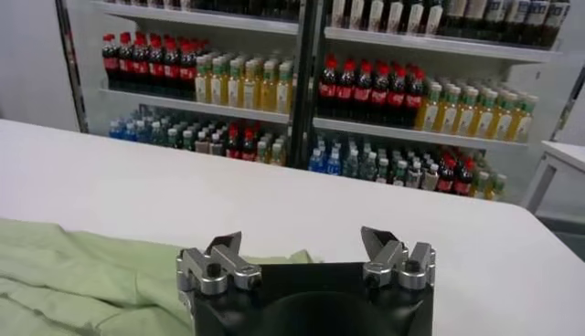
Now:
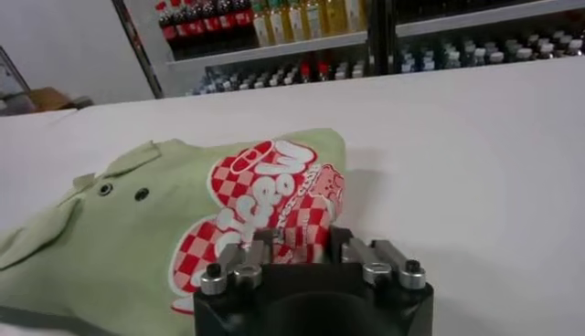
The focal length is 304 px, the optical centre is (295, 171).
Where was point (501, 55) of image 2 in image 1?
[387, 161]
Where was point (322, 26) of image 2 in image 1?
[254, 100]
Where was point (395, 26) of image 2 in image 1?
[313, 117]
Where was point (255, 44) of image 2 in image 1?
[192, 98]
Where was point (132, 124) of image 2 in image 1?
[41, 151]
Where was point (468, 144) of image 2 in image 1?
[306, 233]
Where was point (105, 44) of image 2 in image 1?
[34, 46]
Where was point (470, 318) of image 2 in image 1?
out of view
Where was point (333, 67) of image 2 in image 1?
[258, 135]
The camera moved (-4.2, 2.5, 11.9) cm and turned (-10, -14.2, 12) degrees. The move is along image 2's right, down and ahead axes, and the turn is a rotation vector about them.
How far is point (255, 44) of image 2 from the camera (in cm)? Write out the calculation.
Match in image 1: (192, 98)
Lens distortion: small
Corrected for the turn = (192, 98) rotated by (10, 14.2, -12) degrees = (249, 61)
Parallax in y = 61 - 44 = 17 px
Pixels from centre = 61 - 171 = -110 px
Depth = (focal length * move down - pixels from centre * move ahead) / parallax = (304 * 2.5 - (-110) * 11.9) / 17 = (760 - (-1309)) / 17 = 2069 / 17 = 121.7 cm
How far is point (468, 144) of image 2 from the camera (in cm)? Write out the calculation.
Match in image 1: (306, 233)
Lens distortion: small
Corrected for the turn = (306, 233) rotated by (10, 14.2, -12) degrees = (390, 169)
Parallax in x = 390 - 468 = -78 px
Pixels from centre = 390 - 295 = 95 px
Depth = (focal length * move right - pixels from centre * move ahead) / parallax = (304 * (-4.2) - 95 * 11.9) / (-78) = (-1276.8 - 1130.5) / (-78) = -2407.3 / (-78) = 30.9 cm
